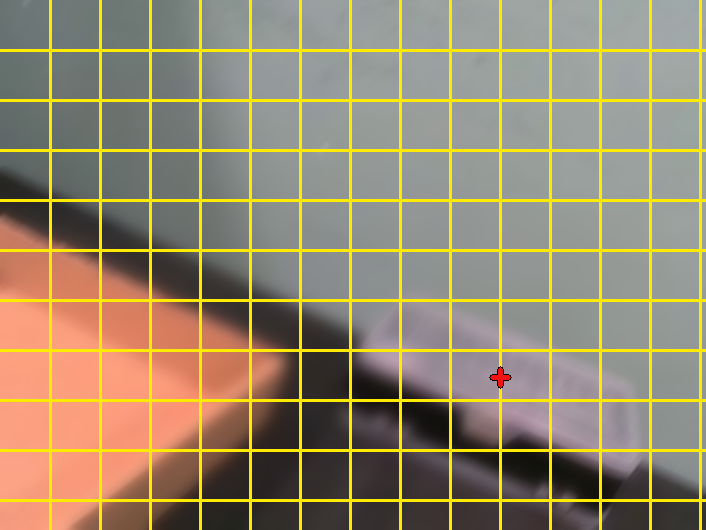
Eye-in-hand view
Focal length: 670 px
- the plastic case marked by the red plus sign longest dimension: 15.2 cm
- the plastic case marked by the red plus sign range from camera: 36.9 cm
